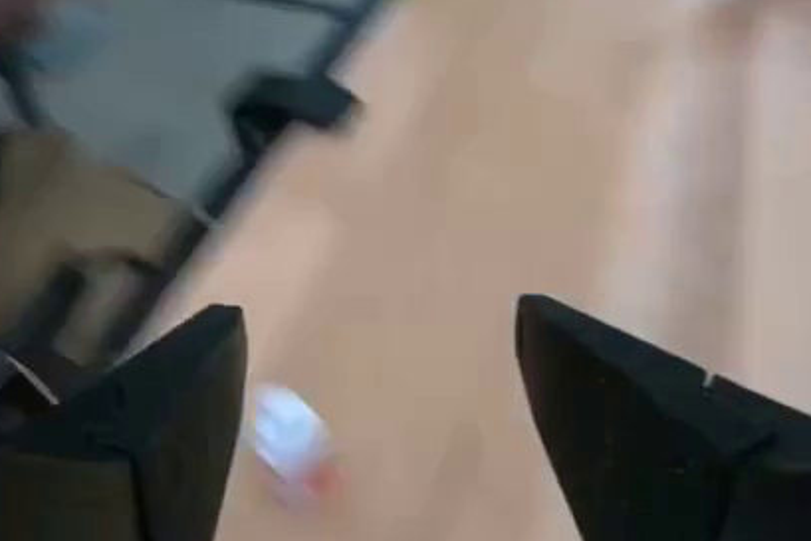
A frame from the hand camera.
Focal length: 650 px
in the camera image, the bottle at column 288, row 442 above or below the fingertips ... below
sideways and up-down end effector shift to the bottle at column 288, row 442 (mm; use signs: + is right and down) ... [-19, 56]
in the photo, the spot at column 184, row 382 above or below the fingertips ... below
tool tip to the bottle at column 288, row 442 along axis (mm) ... 36
